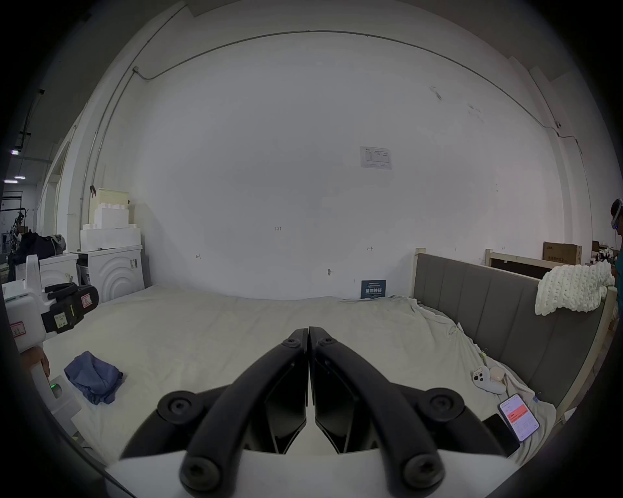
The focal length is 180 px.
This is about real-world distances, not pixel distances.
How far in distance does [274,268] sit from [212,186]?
0.771 metres

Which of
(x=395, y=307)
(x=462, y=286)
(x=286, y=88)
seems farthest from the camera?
(x=286, y=88)

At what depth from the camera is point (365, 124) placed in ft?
3.662

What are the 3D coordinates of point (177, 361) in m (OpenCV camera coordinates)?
(-0.452, 0.378, 0.433)

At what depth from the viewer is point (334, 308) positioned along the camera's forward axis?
100.6 cm

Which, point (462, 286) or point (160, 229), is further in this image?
point (160, 229)

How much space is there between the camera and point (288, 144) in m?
1.146

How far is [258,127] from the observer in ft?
3.728

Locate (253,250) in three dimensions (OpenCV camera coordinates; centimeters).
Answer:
(-39.9, 0.9, 121.3)

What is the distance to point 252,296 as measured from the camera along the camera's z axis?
123.4cm

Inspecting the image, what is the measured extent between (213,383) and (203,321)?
43.4 centimetres

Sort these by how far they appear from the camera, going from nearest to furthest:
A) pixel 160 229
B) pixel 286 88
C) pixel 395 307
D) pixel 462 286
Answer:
pixel 462 286 → pixel 395 307 → pixel 286 88 → pixel 160 229

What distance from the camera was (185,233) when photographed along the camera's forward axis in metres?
1.221

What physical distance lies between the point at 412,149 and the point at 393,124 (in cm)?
24.3

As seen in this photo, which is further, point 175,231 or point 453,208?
point 175,231

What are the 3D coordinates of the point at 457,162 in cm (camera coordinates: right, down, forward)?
(120.1, -71.8, 110.5)

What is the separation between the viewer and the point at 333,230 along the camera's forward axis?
1.189 meters

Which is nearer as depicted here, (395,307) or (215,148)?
(395,307)

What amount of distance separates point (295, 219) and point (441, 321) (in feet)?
3.349

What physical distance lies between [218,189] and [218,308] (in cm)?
83.1

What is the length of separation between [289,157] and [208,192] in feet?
2.131

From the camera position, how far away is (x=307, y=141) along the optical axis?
3.748 ft

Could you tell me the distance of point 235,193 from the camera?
118.6 cm
